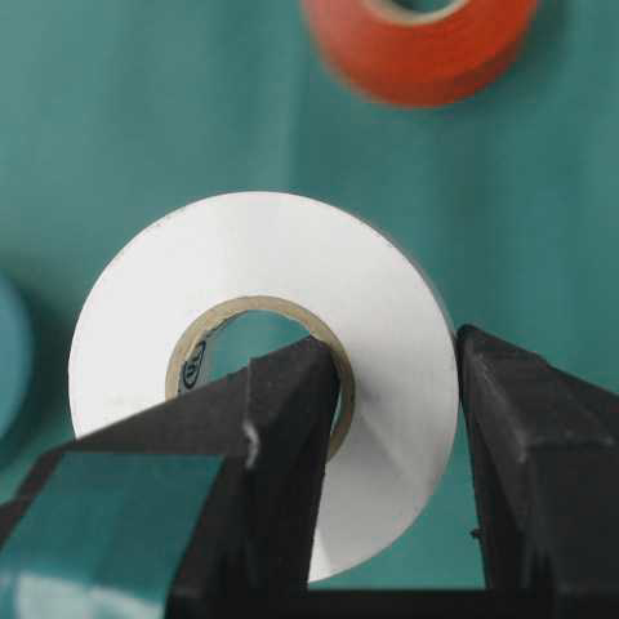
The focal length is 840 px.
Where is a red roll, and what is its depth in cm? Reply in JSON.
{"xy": [410, 58], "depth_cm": 25.7}
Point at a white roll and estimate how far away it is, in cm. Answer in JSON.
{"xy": [227, 254], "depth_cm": 14.5}
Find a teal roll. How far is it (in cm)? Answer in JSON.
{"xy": [18, 374], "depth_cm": 24.4}
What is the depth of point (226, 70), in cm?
28.0
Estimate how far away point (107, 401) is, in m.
0.150
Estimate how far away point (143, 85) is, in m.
0.281
